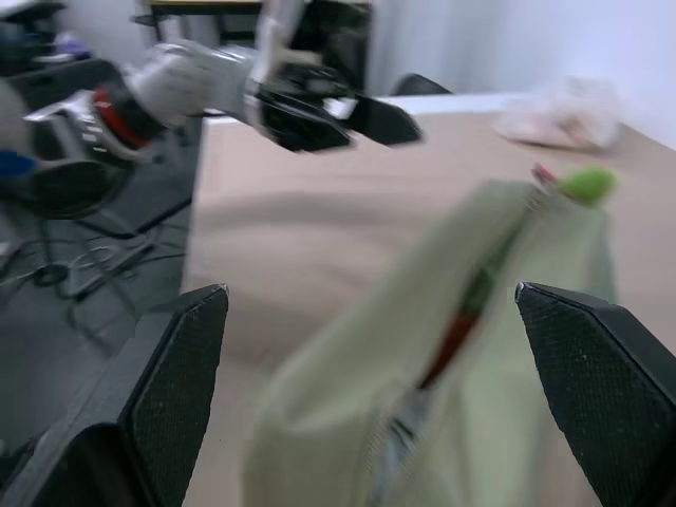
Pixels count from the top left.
Input: What distance is point [274, 18] from the camera at? Answer in a sentence.
Output: The distance between the camera and point [274, 18] comes out to 11.2 inches.
Input: Depth reading at point [208, 317]? Answer in a sentence.
Output: The camera is separated from point [208, 317] by 3.5 inches.
Input: Which of point [293, 57] and point [632, 408] is at the front, depth-wise? Answer in a sentence.
Output: For point [293, 57] versus point [632, 408], closer to the camera is point [632, 408].
Input: Depth check: which is nearer the camera, point [285, 35] or point [625, 487]? Answer in a sentence.
Output: Between point [285, 35] and point [625, 487], the lens is nearest to point [625, 487].
Input: Compute the depth of point [546, 120] in camera coordinates. Answer in a sentence.
Output: The estimated depth of point [546, 120] from the camera is 26.2 inches.
Input: How far are point [632, 408] and point [274, 18] from each other? Tell me briefly.
Output: Straight-line distance, point [632, 408] to point [274, 18]: 11.8 inches.
